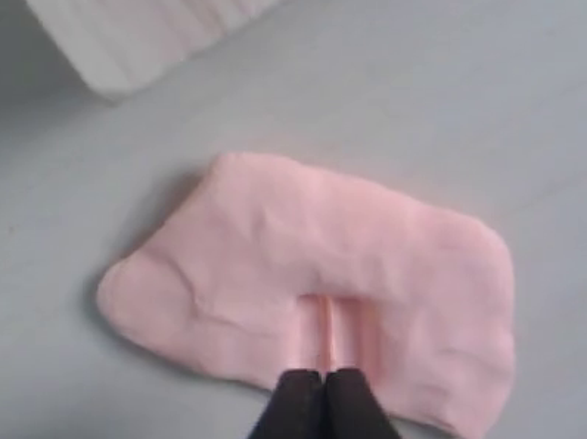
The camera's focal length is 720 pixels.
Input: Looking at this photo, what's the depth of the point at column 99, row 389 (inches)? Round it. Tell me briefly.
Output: Approximately 6 inches.
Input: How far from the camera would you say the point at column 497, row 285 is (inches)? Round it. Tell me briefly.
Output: Approximately 6 inches.
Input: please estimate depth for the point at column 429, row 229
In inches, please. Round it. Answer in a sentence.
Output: Its depth is about 6 inches.
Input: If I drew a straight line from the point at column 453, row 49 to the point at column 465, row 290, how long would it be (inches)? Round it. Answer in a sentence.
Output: I'd say 2 inches.
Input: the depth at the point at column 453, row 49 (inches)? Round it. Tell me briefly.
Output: 5 inches or so.
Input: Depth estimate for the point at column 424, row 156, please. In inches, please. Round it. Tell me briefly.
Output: Roughly 6 inches.
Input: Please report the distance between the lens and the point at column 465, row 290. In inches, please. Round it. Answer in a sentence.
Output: It's 6 inches away.
